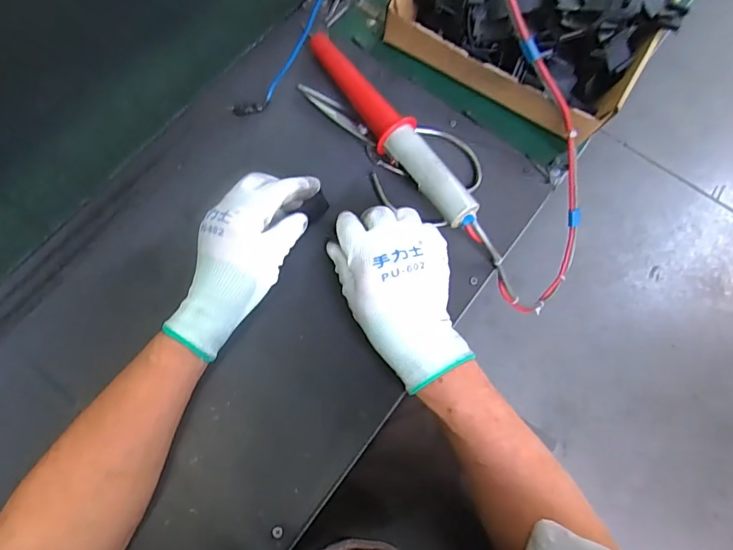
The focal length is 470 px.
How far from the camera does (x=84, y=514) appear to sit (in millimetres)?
298

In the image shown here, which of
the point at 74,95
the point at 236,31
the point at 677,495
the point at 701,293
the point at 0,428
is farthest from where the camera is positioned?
the point at 701,293

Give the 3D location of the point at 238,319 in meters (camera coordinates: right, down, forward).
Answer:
(-0.105, 0.036, 0.369)

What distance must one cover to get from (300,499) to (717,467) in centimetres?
126.0

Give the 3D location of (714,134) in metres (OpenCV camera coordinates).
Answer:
(1.098, -0.447, 1.629)

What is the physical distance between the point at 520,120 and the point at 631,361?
3.352ft

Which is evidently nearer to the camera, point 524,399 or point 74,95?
point 74,95

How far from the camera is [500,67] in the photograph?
0.489 m

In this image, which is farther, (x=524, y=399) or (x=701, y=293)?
(x=701, y=293)

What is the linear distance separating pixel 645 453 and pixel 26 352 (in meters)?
1.342

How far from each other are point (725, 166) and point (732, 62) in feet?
1.176

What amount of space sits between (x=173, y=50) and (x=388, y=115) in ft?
0.833

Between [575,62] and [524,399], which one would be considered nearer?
[575,62]

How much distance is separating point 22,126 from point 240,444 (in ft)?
1.282

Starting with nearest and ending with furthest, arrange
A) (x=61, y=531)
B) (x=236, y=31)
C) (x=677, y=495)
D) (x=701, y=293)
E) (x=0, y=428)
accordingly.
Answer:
(x=61, y=531)
(x=0, y=428)
(x=236, y=31)
(x=677, y=495)
(x=701, y=293)

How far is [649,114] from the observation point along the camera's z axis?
5.412ft

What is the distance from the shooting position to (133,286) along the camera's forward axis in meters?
0.410

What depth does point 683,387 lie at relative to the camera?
129.4 centimetres

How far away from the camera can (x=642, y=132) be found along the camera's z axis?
1607 millimetres

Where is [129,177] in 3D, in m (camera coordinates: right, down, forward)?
(-0.237, -0.097, 0.440)

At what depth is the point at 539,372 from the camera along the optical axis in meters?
1.248

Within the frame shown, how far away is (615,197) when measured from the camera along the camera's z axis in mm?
1473

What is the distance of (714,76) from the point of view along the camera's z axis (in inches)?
65.26
